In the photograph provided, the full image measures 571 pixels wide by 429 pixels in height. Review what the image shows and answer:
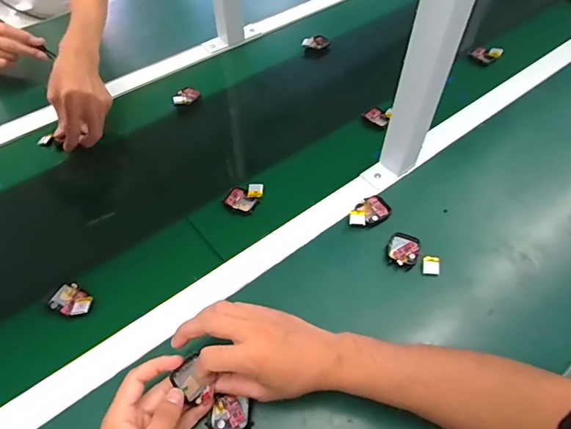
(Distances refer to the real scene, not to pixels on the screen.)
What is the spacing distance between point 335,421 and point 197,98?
0.534 meters

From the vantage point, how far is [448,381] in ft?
1.218

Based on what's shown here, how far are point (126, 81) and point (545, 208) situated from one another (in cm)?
71.2

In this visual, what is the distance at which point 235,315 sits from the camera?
38.2 centimetres

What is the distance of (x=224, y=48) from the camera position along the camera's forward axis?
79.3 centimetres

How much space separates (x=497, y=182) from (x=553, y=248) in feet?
0.361

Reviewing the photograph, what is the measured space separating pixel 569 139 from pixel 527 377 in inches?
17.10

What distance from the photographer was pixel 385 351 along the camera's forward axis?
0.391 m

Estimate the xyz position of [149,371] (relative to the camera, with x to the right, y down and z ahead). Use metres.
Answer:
(-0.124, 0.143, 0.379)

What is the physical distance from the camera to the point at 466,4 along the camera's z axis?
42.0cm

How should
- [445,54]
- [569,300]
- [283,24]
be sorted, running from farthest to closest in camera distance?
[283,24] > [569,300] > [445,54]

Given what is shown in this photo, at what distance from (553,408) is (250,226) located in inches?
14.78

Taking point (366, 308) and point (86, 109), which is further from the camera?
point (86, 109)

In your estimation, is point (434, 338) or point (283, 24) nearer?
point (434, 338)

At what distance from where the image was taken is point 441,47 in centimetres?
44.1

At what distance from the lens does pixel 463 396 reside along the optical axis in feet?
1.198

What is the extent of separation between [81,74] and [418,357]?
1.930ft

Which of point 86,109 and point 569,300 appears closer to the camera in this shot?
point 569,300

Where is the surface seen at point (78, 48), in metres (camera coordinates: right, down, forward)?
(-0.313, -0.250, 0.627)

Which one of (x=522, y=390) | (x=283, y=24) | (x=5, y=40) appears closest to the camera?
(x=522, y=390)

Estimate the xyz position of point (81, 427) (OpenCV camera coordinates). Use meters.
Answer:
(-0.204, 0.214, 0.417)

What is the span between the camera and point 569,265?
0.513 meters

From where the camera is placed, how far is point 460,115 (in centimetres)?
176.8
